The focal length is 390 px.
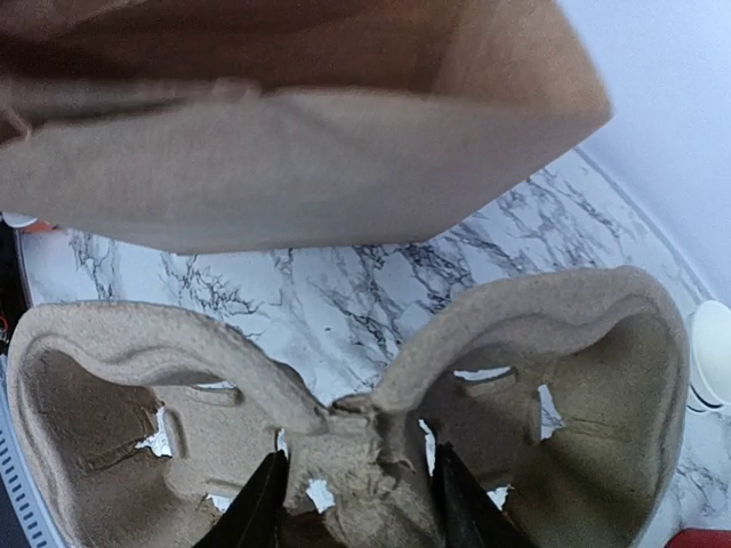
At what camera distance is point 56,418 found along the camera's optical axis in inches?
3.48

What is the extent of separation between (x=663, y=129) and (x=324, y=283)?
1.534ft

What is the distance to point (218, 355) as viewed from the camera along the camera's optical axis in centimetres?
6.7

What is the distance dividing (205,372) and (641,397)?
0.118 m

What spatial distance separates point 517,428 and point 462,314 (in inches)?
2.68

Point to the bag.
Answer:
(284, 160)

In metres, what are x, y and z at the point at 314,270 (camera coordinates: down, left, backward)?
(-0.001, 0.041, -0.391)

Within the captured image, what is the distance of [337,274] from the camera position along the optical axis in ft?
1.277

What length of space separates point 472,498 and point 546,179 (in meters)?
0.479

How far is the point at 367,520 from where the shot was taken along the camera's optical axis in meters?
0.066

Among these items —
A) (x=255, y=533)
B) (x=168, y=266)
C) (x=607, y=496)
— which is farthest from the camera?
(x=168, y=266)

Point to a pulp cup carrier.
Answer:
(548, 354)

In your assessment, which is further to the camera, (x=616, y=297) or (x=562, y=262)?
(x=562, y=262)

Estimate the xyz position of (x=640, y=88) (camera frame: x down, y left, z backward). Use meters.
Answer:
(-0.233, -0.362, -0.376)

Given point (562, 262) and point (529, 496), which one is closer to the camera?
point (529, 496)

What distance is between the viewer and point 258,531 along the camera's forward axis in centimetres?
6.3

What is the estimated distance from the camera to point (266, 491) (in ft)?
0.241

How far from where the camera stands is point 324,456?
70 mm

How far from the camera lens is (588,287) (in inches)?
2.83
